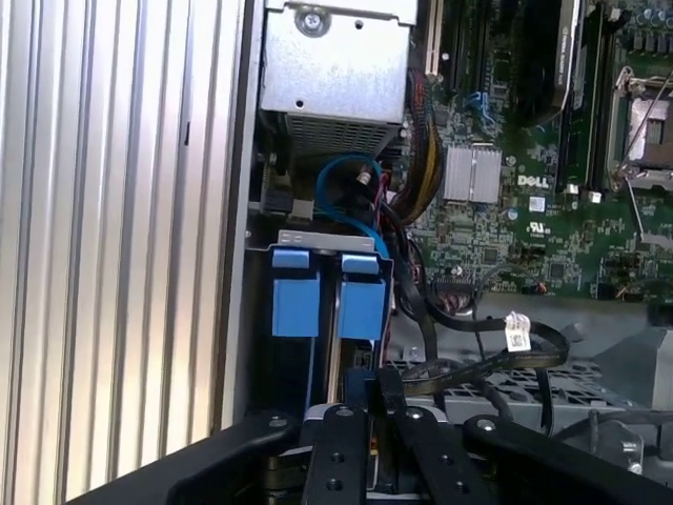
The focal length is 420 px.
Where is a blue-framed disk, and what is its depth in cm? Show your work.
Pixel: (363, 299)
Edge pixels: (361, 339), (365, 255)
Apparent span = √((365 - 361)² + (339 - 255)²) = 84 px
Real span ≈ 3.9 cm
Distance from the camera = focal length · real span / apparent span = 420 · 3.9 / 84 = 19.5 cm
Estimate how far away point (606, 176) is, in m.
0.34
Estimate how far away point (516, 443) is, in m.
0.10
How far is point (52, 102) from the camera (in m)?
0.33
